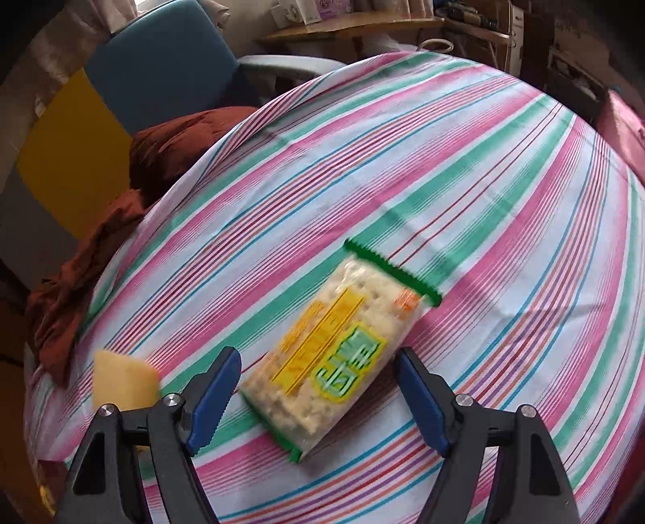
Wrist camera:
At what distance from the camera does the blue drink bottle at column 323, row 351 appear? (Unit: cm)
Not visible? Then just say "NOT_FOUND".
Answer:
NOT_FOUND
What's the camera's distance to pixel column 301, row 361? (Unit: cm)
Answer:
10.9
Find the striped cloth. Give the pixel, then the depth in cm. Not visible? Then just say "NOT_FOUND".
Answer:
column 464, row 169, 15.0cm
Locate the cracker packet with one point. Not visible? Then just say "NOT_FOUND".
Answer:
column 343, row 347
